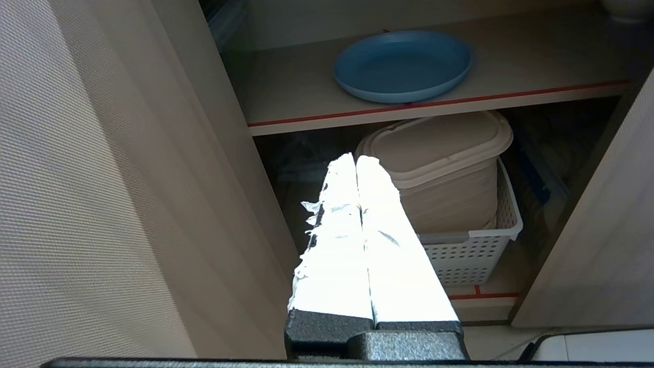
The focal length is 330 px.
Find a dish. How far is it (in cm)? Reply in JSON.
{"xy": [402, 66], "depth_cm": 51.3}
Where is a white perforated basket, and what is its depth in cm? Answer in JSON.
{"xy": [475, 251], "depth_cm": 57.7}
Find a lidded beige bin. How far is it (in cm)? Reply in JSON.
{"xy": [440, 159], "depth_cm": 49.2}
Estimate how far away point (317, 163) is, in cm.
101.5
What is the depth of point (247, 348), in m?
0.396
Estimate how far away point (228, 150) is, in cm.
37.6
